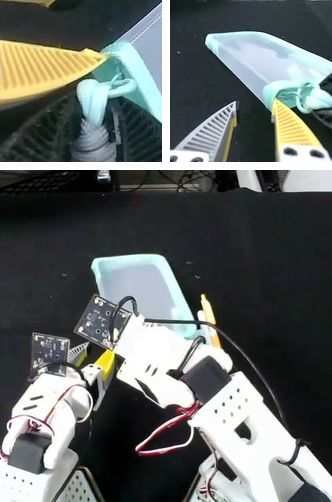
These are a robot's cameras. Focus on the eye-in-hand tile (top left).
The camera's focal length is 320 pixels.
the surface at (63,42) distance from lens: 25 centimeters
lens-to-surface at (27,133) distance: 10 centimeters
camera depth of the surface at (100,148): 12 centimeters
range to the surface at (112,12): 26 centimeters
deeper of the surface at (141,6) and the surface at (39,90): The surface at (141,6)
distance camera to the surface at (107,44): 26 centimeters
point-to-point distance the surface at (27,133)–the surface at (107,44): 16 centimeters
